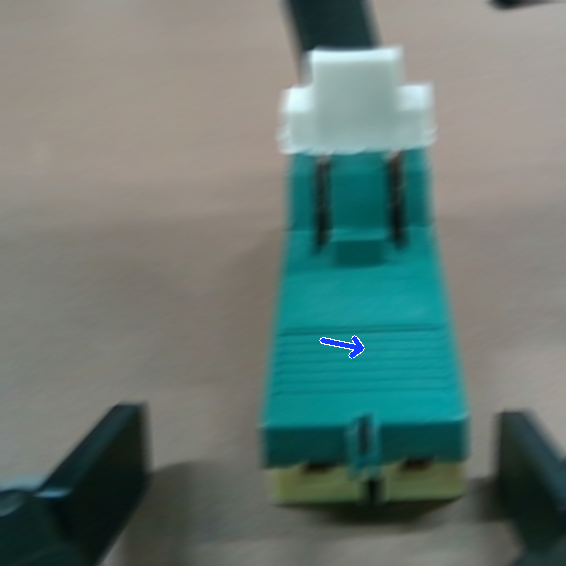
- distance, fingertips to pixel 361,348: 3.8 centimetres
